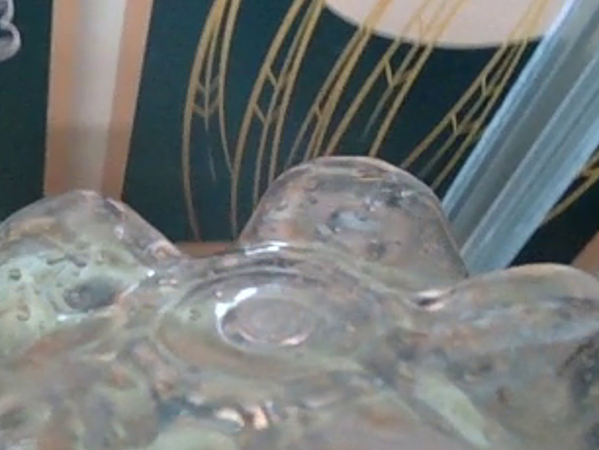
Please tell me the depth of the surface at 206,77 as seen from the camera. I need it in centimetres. 38.2
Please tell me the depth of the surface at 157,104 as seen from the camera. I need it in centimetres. 38.7
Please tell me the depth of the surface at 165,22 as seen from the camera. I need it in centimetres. 35.0
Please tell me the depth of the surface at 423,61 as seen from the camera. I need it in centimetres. 41.1
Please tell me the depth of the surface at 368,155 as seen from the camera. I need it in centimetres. 45.7
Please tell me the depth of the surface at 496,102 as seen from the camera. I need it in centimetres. 44.9
